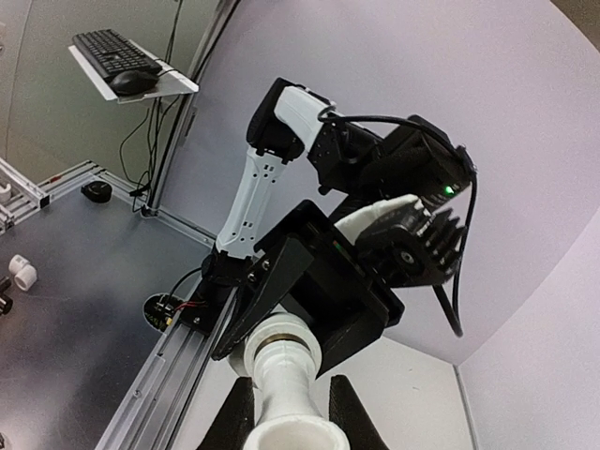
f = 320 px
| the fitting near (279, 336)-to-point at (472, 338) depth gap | 70.6 cm |
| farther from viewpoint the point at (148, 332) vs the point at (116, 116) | the point at (116, 116) |
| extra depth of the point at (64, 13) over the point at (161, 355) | 39.7 cm |
